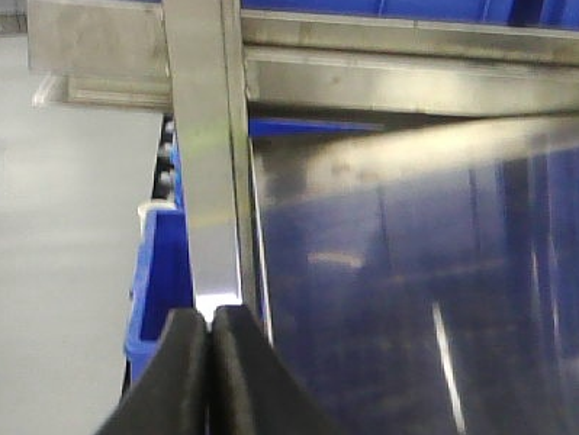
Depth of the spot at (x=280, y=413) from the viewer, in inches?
3.4 inches.
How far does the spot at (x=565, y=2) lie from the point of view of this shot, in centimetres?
72.0 centimetres.
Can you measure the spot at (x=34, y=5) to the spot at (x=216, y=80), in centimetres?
17.9 centimetres.
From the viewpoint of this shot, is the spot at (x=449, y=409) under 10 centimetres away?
Nope.
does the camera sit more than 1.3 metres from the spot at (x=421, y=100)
Nope.
